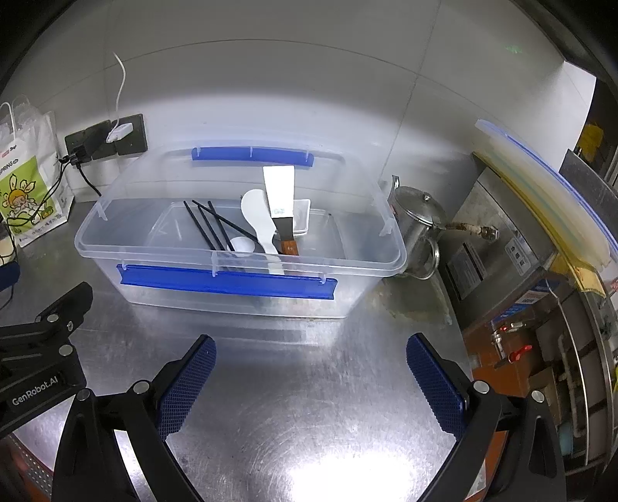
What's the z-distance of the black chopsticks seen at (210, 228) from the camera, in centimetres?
39.0 centimetres
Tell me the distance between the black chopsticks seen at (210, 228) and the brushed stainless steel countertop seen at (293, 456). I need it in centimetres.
37.2 centimetres
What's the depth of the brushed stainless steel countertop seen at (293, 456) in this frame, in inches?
8.5 inches
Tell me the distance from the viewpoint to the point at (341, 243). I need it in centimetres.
42.0 centimetres
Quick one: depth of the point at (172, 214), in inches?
15.9 inches
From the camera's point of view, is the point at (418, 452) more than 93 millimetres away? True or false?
true
